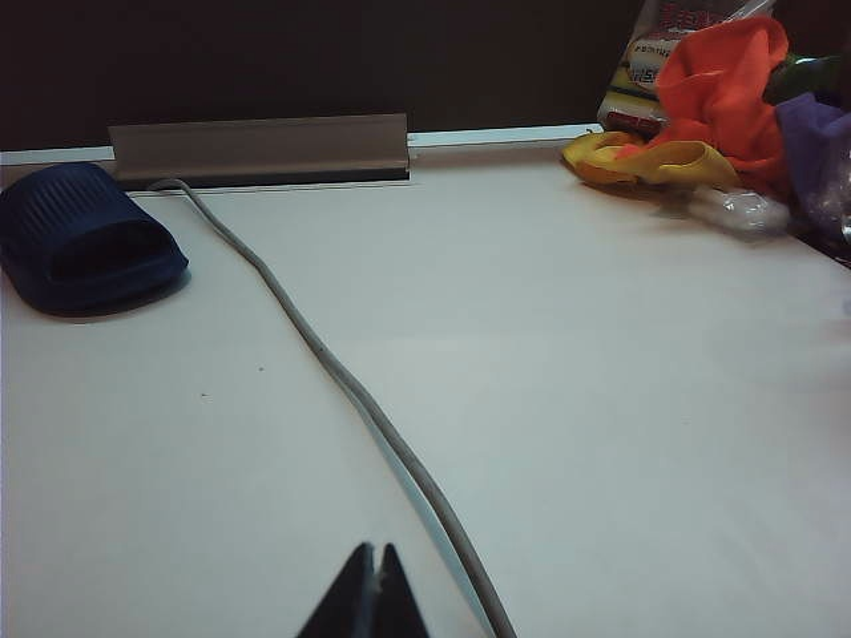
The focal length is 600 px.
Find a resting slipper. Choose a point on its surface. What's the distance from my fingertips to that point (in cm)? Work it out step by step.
Where the fingertips would meet: pixel (376, 552), depth ≈ 9.6 cm
Resting slipper: pixel (81, 249), depth ≈ 46.6 cm
Ahead = object depth - fingertip depth = 46.6 - 9.6 = 37.0 cm
Right of the fingertips ≈ -26.0 cm
Down from the fingertips ≈ -8.9 cm
Distance = √(ahead² + right² + down²) = √(37.0² + (-26.0)² + (-8.9)²) = 46.1 cm
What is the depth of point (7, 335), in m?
0.44
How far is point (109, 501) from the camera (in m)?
0.30
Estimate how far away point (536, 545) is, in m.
0.27
